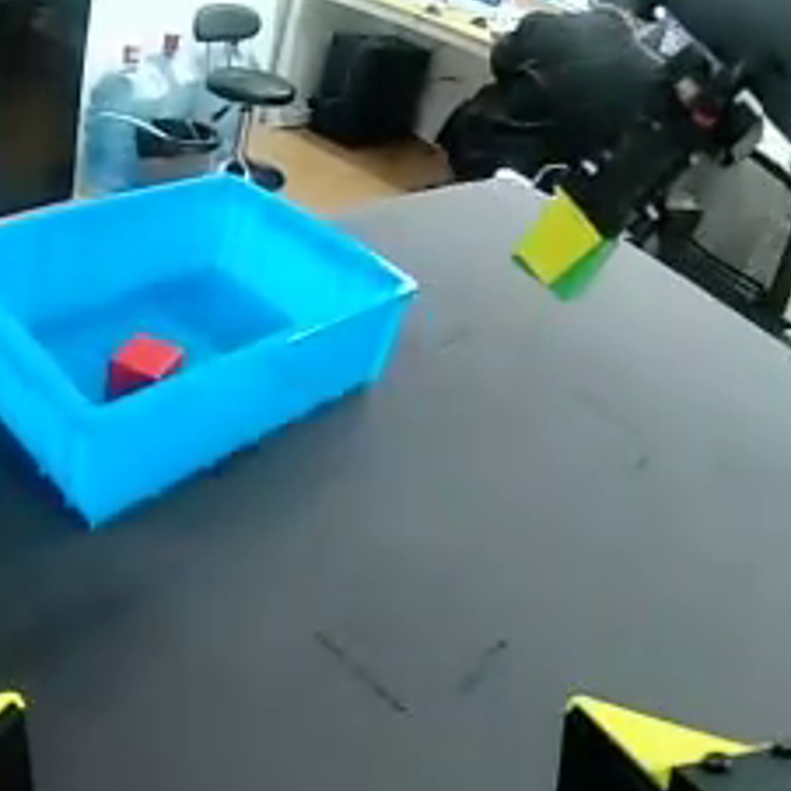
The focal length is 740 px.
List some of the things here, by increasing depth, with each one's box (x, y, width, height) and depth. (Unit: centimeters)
red cube: [105, 332, 81, 67]; 37.0 cm
water bottle: [80, 46, 60, 146]; 208.8 cm
black stool: [192, 4, 106, 188]; 218.2 cm

